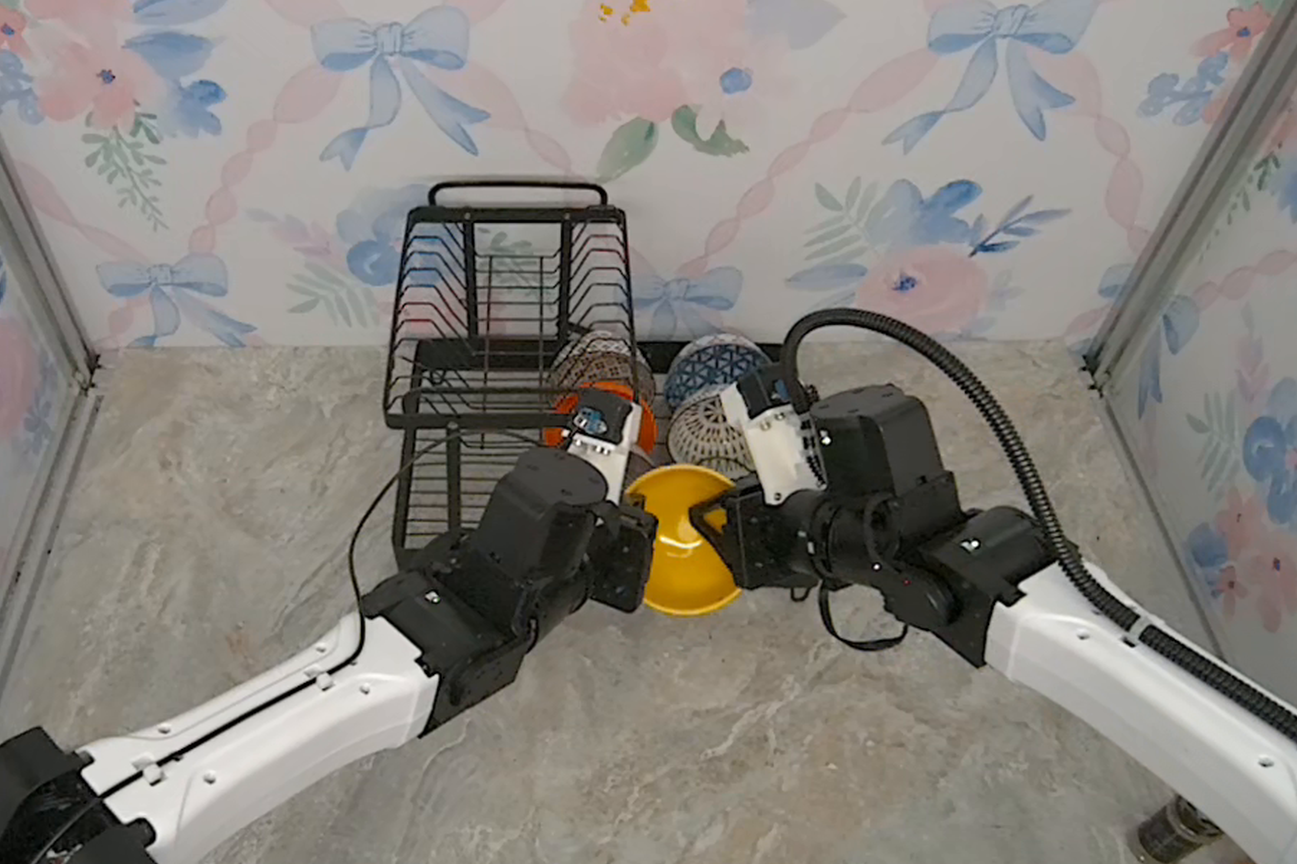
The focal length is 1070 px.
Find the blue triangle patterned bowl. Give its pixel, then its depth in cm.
(721, 361), 115.5 cm
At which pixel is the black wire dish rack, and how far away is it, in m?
(514, 291), 1.205 m
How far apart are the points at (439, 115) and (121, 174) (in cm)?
32.9
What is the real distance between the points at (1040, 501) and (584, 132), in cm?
64.7
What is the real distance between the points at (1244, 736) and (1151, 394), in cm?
83.6
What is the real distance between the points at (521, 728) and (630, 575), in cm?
28.7
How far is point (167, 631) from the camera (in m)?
1.008
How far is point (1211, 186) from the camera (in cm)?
105.1
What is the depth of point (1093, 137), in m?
1.056
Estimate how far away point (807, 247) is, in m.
1.162
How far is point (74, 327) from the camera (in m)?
1.207
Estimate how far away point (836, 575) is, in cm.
69.4
